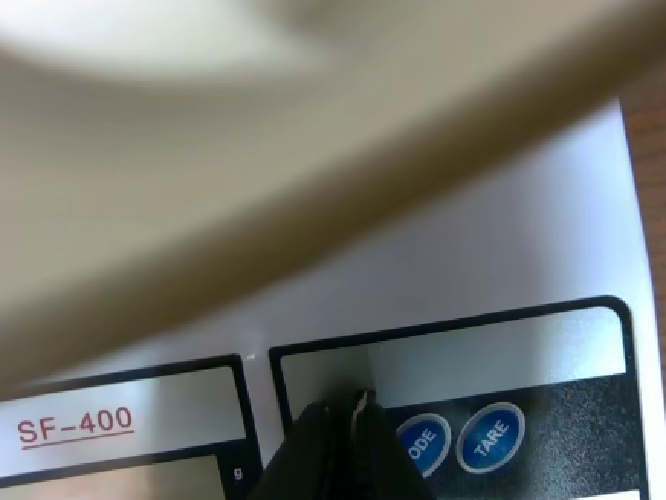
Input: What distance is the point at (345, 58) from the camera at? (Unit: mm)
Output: 95 millimeters
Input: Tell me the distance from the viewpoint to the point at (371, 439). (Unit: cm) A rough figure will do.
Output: 8 centimeters
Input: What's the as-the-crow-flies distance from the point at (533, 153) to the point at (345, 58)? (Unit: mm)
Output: 39 millimeters
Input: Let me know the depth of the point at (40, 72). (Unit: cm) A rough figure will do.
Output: 10 centimeters
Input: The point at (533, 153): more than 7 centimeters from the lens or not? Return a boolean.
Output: true
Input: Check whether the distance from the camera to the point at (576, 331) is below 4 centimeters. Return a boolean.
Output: false
